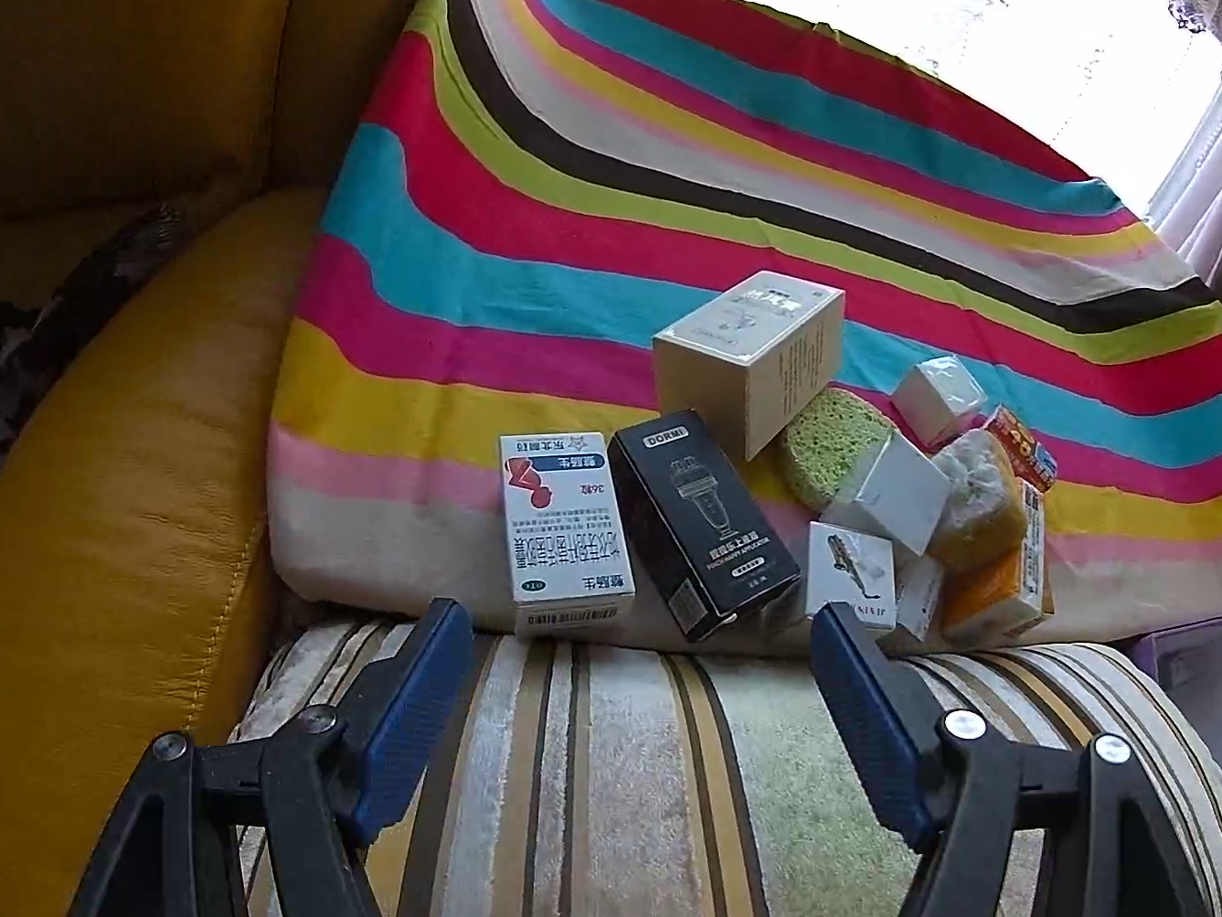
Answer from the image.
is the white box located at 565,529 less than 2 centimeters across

No

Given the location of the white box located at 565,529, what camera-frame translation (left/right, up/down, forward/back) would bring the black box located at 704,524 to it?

4.8 centimeters to the left / 0.0 centimeters down / 1.4 centimeters back

